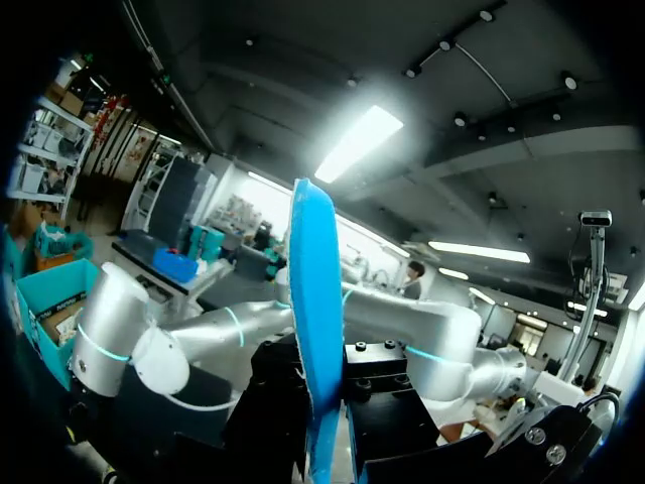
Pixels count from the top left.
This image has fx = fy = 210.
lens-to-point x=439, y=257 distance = 5.1 meters
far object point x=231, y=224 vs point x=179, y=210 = point x=231, y=224
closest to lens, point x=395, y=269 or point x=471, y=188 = point x=471, y=188
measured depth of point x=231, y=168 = 5.1 meters
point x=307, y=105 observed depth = 2.6 meters
